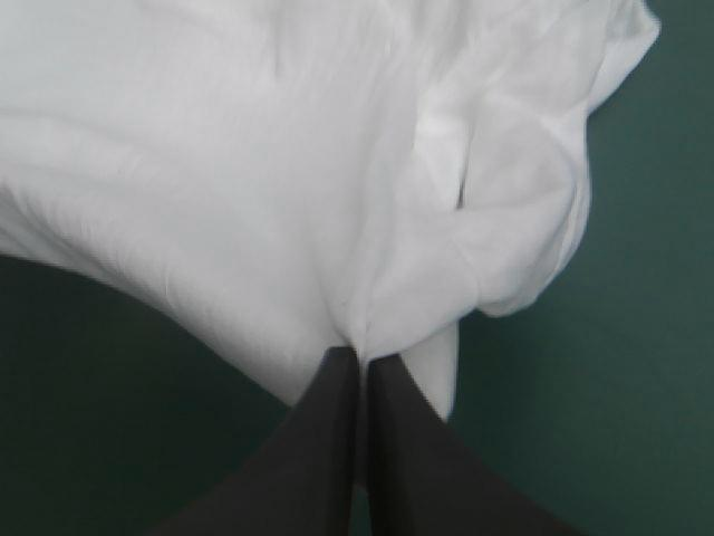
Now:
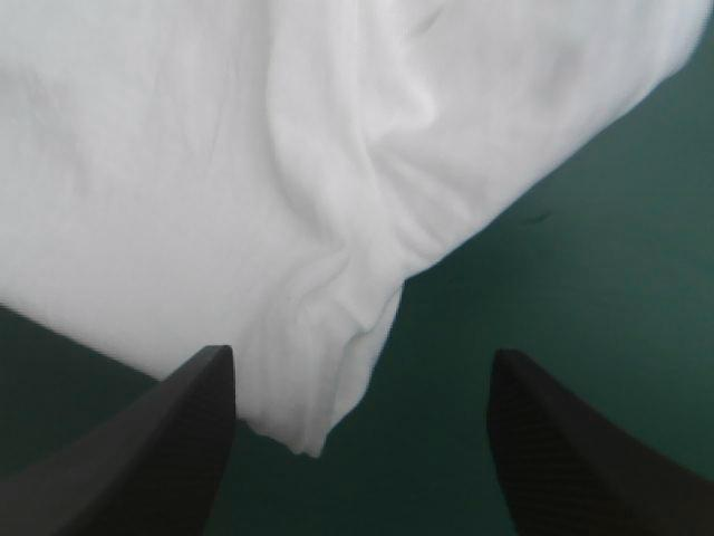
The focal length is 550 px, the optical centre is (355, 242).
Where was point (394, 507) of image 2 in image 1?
out of view
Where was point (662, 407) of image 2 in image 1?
out of view
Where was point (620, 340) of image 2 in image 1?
out of view
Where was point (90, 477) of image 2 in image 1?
on the gripper
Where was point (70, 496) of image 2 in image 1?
on the gripper
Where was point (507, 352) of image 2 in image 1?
on the gripper
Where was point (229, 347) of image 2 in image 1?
on the gripper
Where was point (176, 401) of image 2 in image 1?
on the gripper
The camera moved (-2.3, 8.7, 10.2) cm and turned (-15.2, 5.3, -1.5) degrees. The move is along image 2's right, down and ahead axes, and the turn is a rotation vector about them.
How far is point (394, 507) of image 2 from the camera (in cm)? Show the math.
Match in image 1: out of view, so can't triangulate
Estimated depth ≈ 20.5 cm
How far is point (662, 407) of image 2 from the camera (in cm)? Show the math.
Match in image 1: out of view, so can't triangulate
Estimated depth ≈ 18.5 cm
